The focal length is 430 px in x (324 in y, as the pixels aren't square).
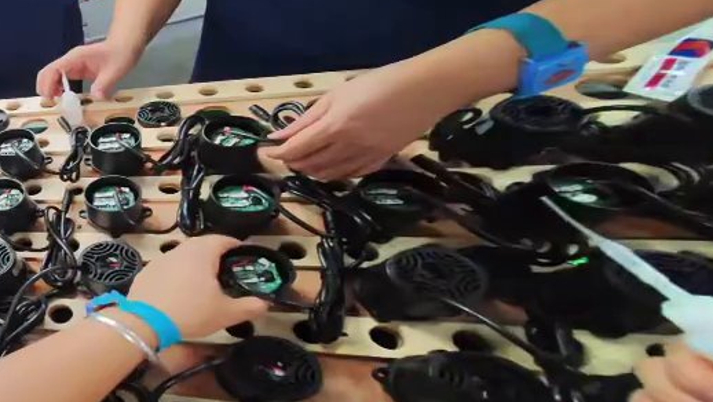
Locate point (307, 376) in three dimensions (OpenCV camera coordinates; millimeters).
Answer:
(-17, 160, 364)

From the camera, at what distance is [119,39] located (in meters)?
0.55

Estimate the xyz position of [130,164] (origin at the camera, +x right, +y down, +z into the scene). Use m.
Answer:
(-0.195, -0.061, 0.499)

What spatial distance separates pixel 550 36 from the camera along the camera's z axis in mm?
454

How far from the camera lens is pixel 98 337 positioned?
0.850 feet

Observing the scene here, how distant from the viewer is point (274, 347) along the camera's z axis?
0.38 m

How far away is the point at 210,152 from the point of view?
534 mm

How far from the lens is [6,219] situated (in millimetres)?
406

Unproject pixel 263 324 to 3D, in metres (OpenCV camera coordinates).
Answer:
(-0.052, 0.142, 0.441)

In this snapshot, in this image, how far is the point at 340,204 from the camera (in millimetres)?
505

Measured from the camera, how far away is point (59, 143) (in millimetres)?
504

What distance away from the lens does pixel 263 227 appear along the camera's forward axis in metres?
0.49
